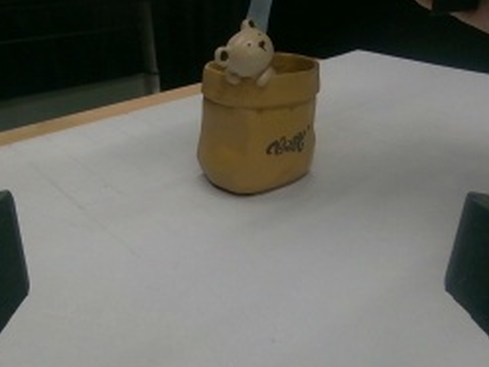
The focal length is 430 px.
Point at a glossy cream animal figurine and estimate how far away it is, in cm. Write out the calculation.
Location: (245, 56)
Opposite edges: (227, 79), (269, 38)
Size in pixels = √((269 - 227)² + (79 - 38)²) = 59 px
True size ≈ 3.2 cm
Distance from the camera = focal length · true size / size in pixels = 430 · 3.2 / 59 = 23.3 cm
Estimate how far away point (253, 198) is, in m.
0.288
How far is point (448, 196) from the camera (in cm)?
28.4
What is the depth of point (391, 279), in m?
0.216
